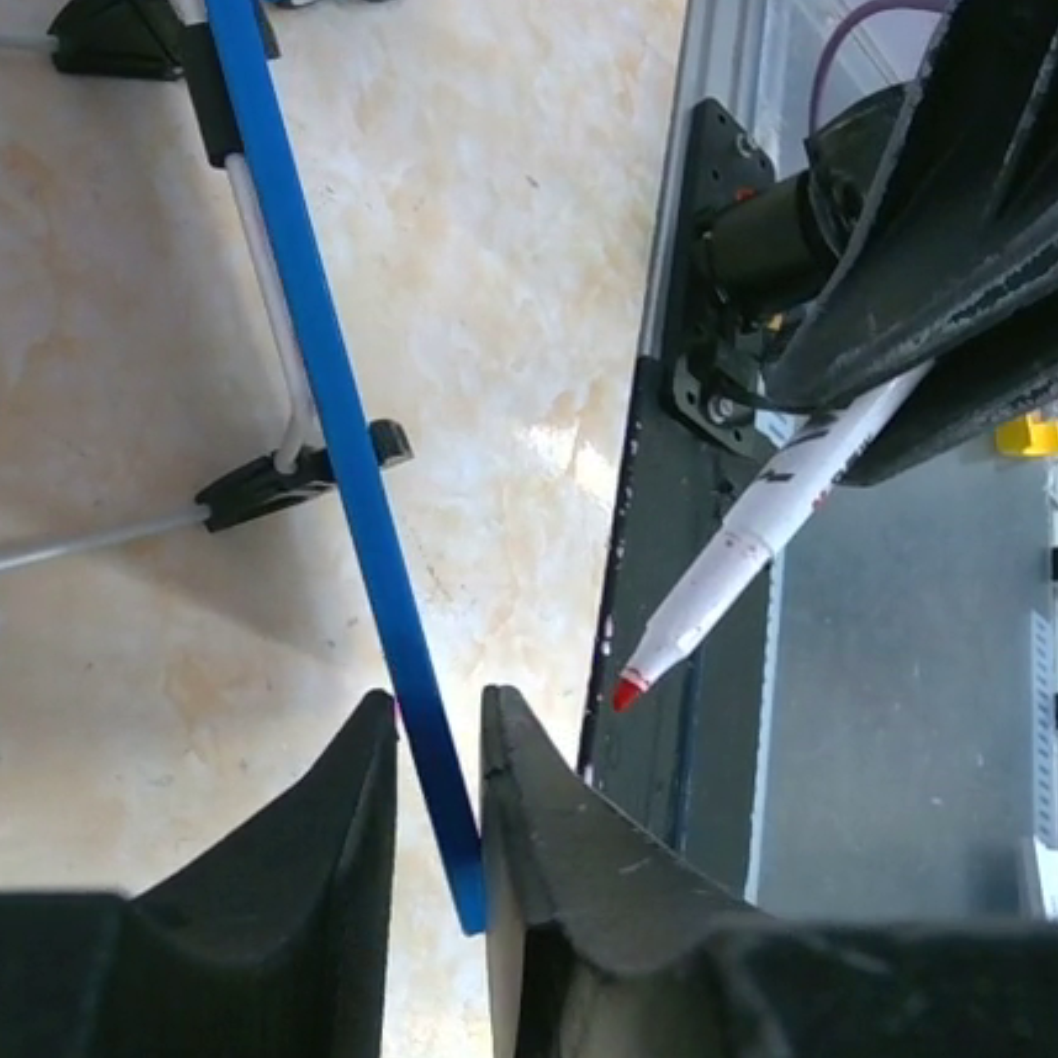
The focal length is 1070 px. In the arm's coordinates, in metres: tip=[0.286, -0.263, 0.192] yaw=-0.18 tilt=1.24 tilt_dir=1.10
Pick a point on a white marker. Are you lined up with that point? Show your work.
White marker: pixel (787, 489)
Going straight down, the gripper lands at: (10, 780)
Gap right in the image: about 0.046 m
Gap up in the image: about 0.036 m
Image right, in the arm's axes = (cos(yaw), sin(yaw)) = (cos(-0.18), sin(-0.18)) = (0.984, -0.179)
Image up, in the arm's axes = (-sin(yaw), cos(yaw)) = (0.179, 0.984)
Move = gap right * image right + gap up * image up = 0.046 * (0.984, -0.179) + 0.036 * (0.179, 0.984) = (0.052, 0.027) m
Goal = tip + move = (0.286, -0.263) + (0.052, 0.027) = (0.338, -0.236) m
Distance to move = sqrt(0.052^2 + 0.027^2) = 0.059 m
Lined up (within 0.02 m)? 0.059 >= 0.02, so no
